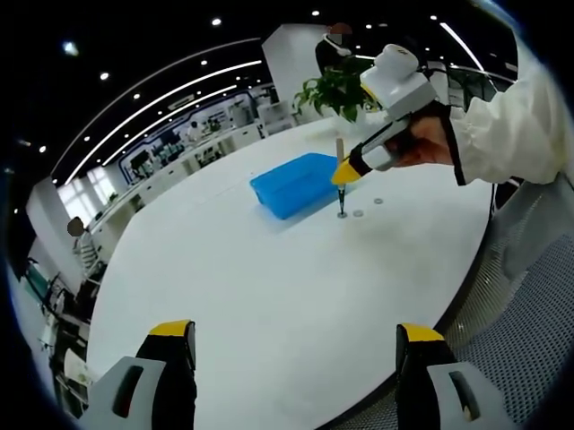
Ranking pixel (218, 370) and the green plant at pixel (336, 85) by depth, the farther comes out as the green plant at pixel (336, 85).
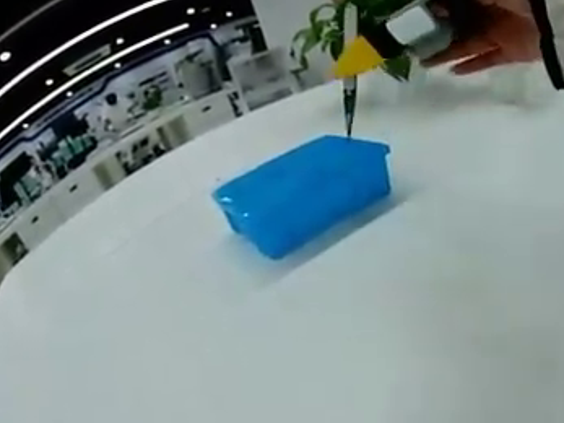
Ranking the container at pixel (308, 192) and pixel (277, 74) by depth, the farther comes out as pixel (277, 74).
